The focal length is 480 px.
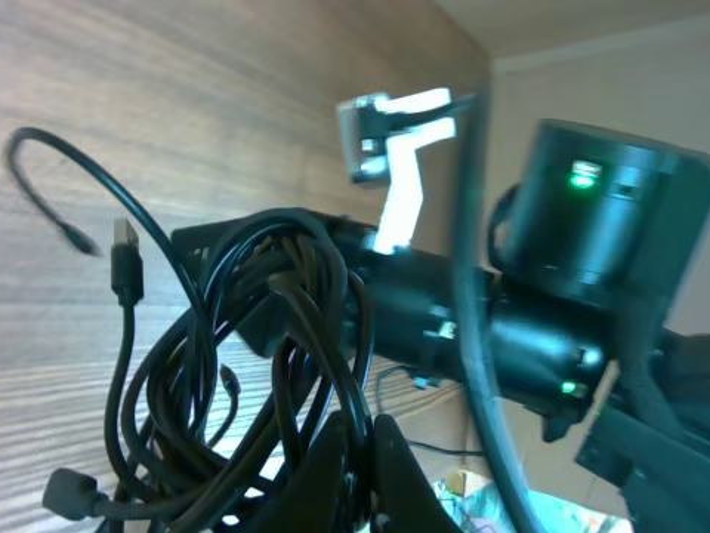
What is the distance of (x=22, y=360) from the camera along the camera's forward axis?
0.353 meters

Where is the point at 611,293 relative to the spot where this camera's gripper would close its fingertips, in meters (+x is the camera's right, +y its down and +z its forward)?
(0.099, -0.023, 0.089)

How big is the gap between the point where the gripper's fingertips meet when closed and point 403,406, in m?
0.675

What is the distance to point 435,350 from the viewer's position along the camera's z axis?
21.2 cm

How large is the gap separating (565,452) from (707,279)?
14.08 inches

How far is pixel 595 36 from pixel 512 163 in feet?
0.799

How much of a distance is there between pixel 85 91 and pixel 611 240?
0.386m

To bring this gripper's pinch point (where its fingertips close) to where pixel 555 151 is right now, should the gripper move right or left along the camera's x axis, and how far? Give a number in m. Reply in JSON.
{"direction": "right", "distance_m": 0.074}

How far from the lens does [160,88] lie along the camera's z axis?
1.378 feet

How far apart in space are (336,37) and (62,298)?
422 mm

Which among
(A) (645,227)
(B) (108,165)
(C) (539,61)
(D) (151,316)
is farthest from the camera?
(C) (539,61)

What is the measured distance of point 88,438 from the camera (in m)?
0.390

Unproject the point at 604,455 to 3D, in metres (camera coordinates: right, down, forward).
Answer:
(0.094, 0.071, 0.177)

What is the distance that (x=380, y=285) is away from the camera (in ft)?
0.709

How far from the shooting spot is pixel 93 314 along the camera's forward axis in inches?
15.28

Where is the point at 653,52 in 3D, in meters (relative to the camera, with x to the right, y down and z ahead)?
(0.477, -0.342, 0.751)

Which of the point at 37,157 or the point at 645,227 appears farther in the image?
the point at 37,157

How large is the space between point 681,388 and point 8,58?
0.441 metres

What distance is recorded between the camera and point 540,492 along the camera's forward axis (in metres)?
0.827

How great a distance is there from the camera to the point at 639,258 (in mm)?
176

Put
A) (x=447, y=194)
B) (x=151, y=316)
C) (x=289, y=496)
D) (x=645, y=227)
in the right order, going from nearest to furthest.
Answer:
(x=289, y=496) → (x=645, y=227) → (x=151, y=316) → (x=447, y=194)

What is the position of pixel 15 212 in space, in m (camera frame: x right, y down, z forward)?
(-0.242, -0.038, 0.344)

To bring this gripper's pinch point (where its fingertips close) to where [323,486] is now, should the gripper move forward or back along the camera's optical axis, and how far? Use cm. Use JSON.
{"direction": "back", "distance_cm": 3.1}

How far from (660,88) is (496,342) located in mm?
753

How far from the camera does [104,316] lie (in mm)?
394

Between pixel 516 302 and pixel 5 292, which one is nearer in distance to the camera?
pixel 516 302

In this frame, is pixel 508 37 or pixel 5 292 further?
pixel 508 37
